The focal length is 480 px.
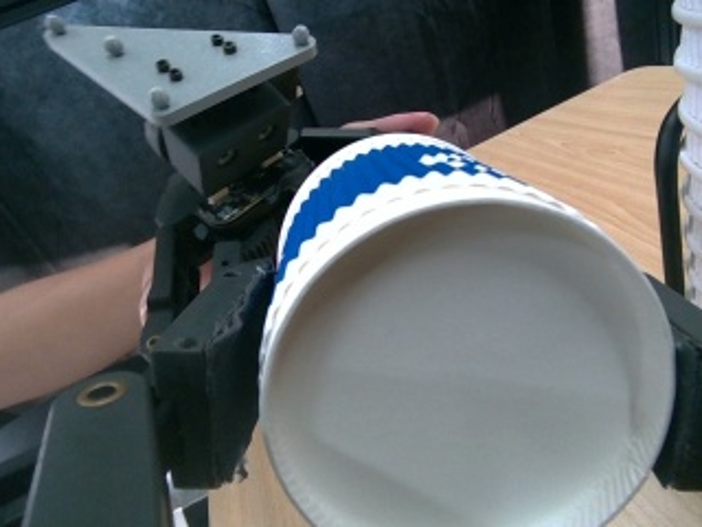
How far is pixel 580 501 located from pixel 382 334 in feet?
0.144

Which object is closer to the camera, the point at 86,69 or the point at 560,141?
the point at 86,69

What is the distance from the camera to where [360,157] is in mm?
94

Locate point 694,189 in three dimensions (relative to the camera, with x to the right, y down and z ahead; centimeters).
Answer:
(10.6, -2.3, 13.9)

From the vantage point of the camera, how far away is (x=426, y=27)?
1.222 meters

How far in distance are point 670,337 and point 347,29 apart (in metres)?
1.265

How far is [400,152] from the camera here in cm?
8.9

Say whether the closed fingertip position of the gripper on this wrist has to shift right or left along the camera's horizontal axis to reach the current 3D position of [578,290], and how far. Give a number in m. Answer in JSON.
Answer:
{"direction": "right", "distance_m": 0.018}

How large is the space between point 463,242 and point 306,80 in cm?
123.9

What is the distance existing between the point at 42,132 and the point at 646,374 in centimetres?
117.4

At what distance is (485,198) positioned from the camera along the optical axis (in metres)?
0.065

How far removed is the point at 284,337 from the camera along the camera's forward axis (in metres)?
0.073

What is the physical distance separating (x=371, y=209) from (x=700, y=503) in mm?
184

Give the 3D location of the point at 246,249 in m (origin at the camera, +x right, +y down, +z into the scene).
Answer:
(-0.039, -0.005, 0.186)

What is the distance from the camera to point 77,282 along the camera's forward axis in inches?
12.42

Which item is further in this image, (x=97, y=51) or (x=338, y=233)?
(x=97, y=51)

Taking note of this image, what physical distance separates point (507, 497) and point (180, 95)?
0.450 feet

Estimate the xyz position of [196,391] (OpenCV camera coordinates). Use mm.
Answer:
(-23, 19, 74)

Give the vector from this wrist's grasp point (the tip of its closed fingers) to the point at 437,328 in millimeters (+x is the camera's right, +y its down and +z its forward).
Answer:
(-4, 4, -38)

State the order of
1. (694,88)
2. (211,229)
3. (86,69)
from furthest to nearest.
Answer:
(211,229) → (86,69) → (694,88)

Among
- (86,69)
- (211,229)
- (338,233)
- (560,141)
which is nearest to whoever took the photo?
(338,233)

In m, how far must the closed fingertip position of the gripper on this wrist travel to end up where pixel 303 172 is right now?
0.100

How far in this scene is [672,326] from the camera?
0.247ft

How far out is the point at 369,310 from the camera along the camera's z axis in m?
0.073

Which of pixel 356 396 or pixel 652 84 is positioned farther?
pixel 652 84

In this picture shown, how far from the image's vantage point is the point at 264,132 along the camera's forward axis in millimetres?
177

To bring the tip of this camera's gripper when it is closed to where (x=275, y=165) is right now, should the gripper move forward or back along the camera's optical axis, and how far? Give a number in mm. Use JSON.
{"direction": "forward", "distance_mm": 83}
